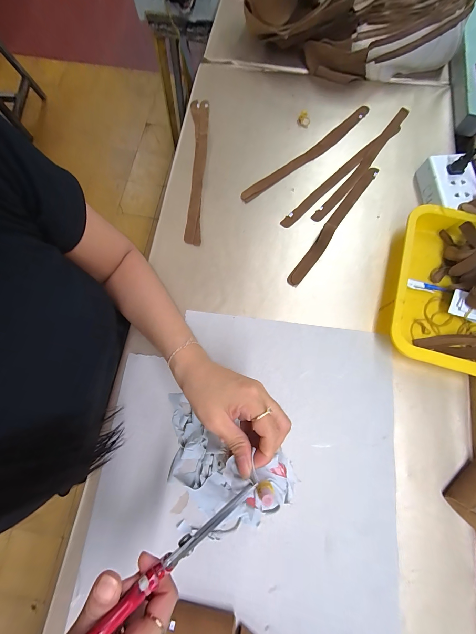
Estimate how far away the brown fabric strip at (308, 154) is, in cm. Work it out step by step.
Endpoints: (242, 202), (368, 111)
True size ≈ 29.5 cm
Apparent size = √((368 - 242)² + (202 - 111)²) = 155 px
Focal length ≈ 250 px
Distance = focal length × true size / apparent size = 250 × 29.5 / 155 = 47.6 cm
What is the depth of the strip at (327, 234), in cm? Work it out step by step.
Endpoints: (374, 167), (291, 286)
True size ≈ 25.0 cm
Apparent size = √((374 - 291)² + (286 - 167)²) = 145 px
Distance = focal length × true size / apparent size = 250 × 25.0 / 145 = 43.1 cm
